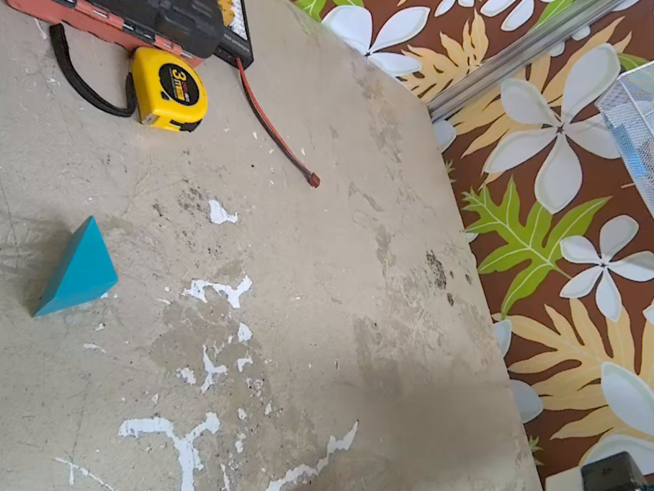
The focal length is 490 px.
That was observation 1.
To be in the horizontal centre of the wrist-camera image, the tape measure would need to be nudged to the right.
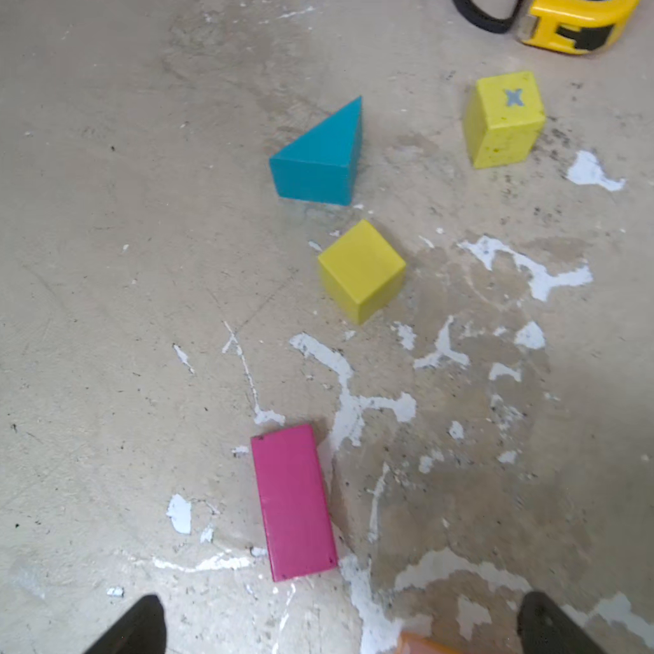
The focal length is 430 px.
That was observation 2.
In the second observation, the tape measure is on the right.
